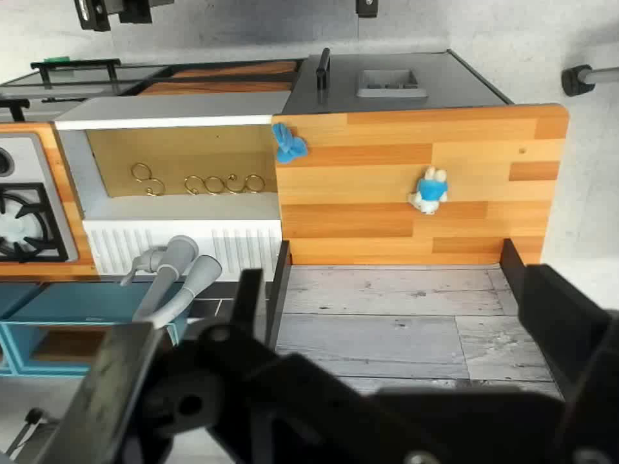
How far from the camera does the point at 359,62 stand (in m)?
1.069

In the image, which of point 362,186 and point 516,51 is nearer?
point 362,186

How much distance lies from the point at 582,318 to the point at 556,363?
2.0 cm

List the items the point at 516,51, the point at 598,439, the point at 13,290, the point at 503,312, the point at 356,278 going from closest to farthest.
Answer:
the point at 598,439 → the point at 503,312 → the point at 356,278 → the point at 13,290 → the point at 516,51

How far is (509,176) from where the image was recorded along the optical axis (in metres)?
0.664

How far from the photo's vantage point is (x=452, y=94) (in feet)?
2.412

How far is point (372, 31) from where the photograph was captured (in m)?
1.136

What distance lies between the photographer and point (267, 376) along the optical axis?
91 millimetres

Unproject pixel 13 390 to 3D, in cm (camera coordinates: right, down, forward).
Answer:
(-96.8, 52.2, 156.9)

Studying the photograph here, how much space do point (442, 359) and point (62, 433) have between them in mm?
559

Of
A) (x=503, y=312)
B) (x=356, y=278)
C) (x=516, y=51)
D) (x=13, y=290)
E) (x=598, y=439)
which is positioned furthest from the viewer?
(x=516, y=51)

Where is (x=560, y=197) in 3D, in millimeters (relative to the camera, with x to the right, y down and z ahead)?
(669, -92, 1248)

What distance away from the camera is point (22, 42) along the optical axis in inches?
47.97

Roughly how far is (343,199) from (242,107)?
0.695 ft

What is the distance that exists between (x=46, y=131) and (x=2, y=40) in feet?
2.288

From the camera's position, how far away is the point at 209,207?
2.624 ft

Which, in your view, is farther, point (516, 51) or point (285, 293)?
point (516, 51)

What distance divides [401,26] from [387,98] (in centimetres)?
49.6

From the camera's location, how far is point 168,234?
78.1 centimetres

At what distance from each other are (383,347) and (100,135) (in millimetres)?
573

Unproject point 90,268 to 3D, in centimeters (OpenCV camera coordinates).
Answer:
(-38.8, 6.5, 84.6)

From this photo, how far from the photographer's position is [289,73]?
0.990 meters

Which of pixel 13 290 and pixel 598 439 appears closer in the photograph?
pixel 598 439
